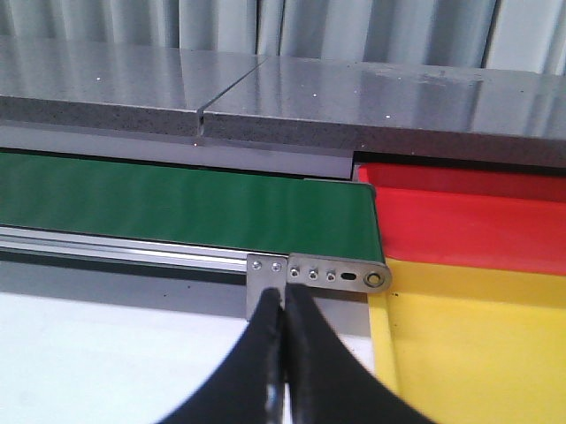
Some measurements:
Question: how much to nudge the hand left or right for the yellow tray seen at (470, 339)
(in centimeters) Reply in plain English.
Answer: It's 15.1 centimeters to the right.

Question: Give the along-axis distance from the fingertip plane to the yellow tray. (in centimeters) Reply in plain English.
Answer: Estimated 20.0 centimeters.

